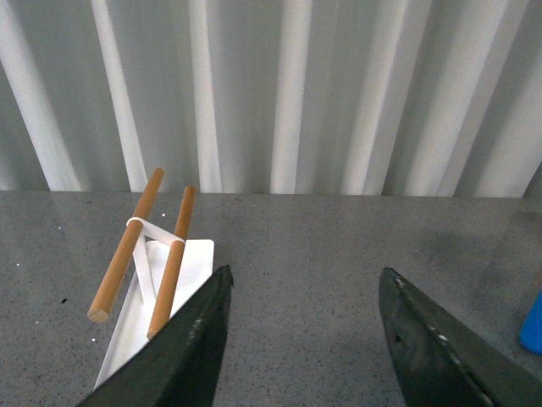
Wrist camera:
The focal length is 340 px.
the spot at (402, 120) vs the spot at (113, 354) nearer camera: the spot at (113, 354)
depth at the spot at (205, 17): 50 cm
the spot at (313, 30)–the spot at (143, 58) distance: 28 cm
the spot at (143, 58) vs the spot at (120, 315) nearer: the spot at (120, 315)
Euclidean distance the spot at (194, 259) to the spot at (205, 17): 36 cm
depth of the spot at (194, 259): 51 cm
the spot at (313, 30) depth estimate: 53 cm
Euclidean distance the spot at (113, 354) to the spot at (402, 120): 61 cm
